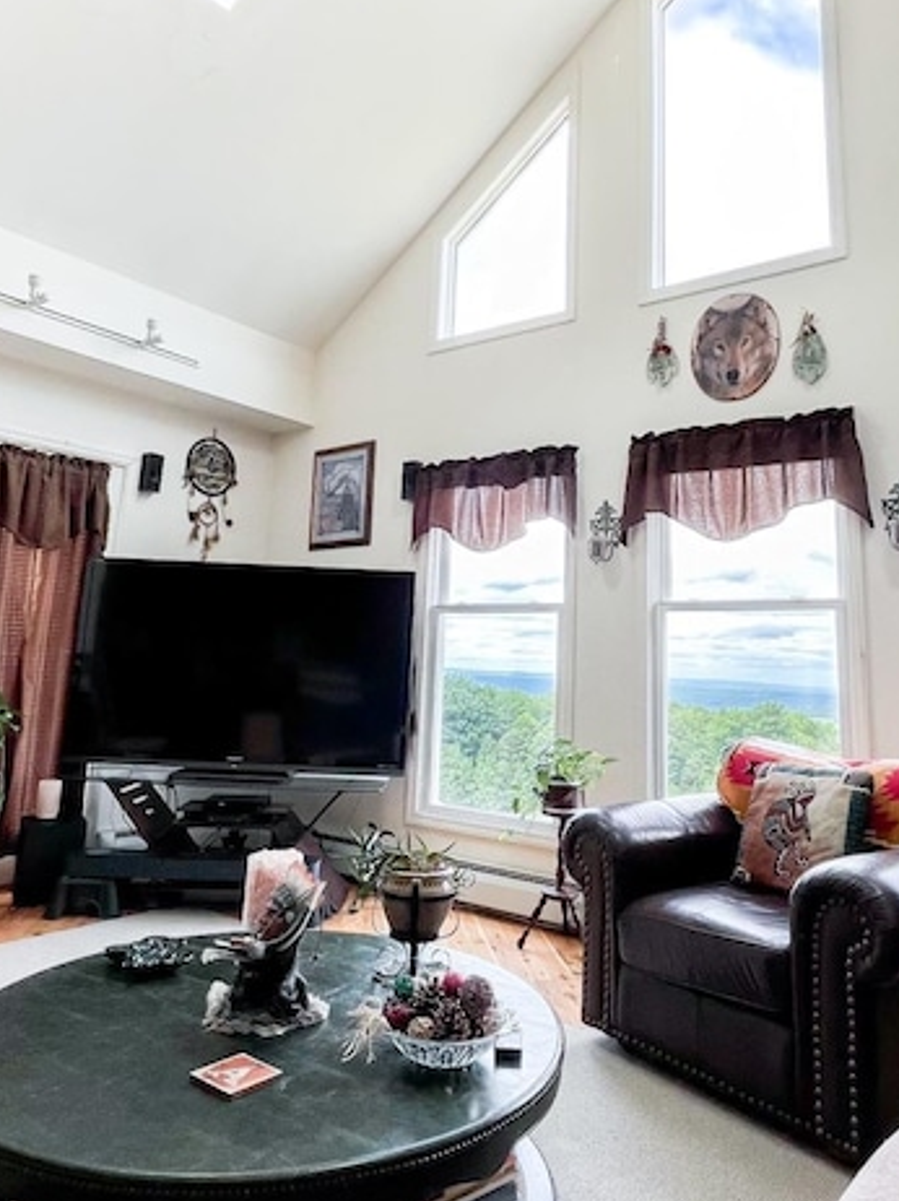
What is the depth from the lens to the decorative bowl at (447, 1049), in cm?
159.5
